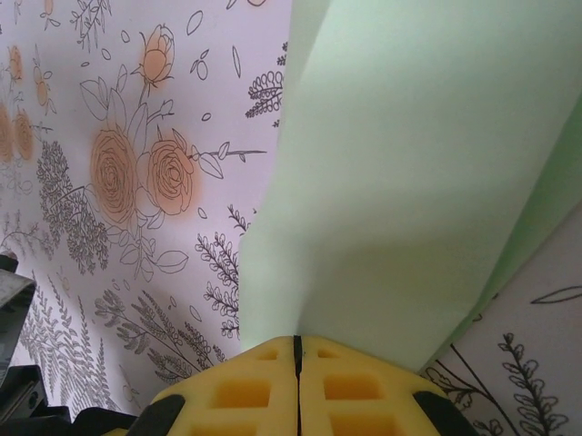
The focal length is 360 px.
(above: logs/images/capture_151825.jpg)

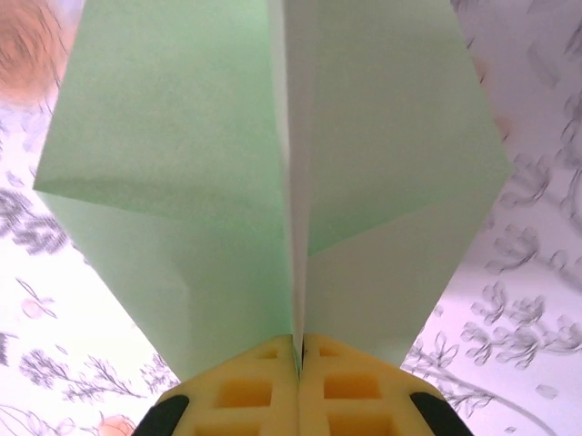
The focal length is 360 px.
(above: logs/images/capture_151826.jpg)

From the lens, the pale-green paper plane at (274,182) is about 0.074 metres away.
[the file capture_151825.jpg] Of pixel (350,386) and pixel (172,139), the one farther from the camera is pixel (172,139).
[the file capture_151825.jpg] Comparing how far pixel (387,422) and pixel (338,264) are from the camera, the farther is pixel (338,264).
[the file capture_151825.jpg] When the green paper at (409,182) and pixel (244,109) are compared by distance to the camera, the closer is the green paper at (409,182).
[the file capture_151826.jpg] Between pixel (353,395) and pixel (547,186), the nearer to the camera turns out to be pixel (353,395).
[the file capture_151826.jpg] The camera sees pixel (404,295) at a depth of 0.083 metres.
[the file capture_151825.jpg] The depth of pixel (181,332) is 0.132 metres.
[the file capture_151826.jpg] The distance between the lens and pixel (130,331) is 0.145 metres.
